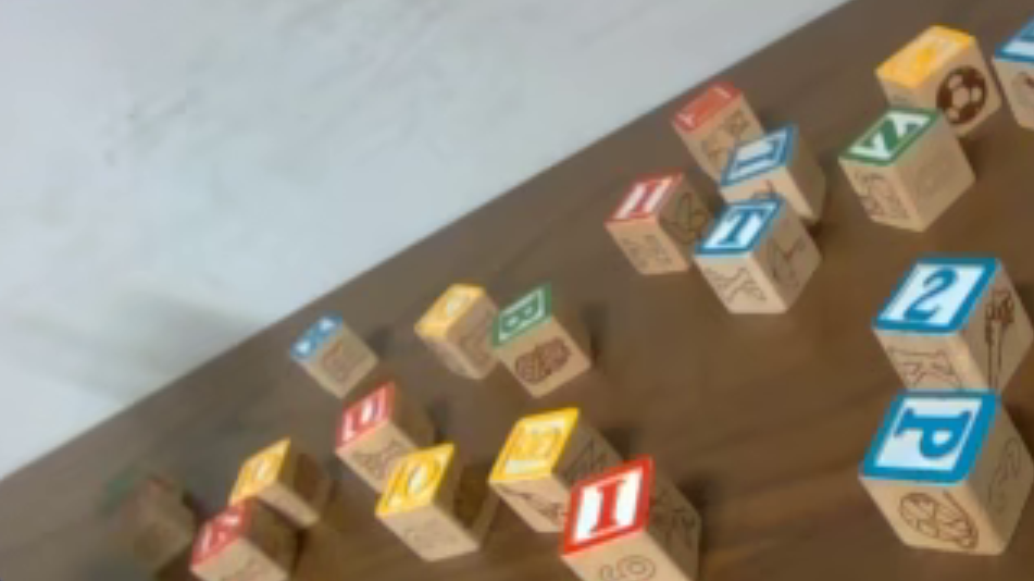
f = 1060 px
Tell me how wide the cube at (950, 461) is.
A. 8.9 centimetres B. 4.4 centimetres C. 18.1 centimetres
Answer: B
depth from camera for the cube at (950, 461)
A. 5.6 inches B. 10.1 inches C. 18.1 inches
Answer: B
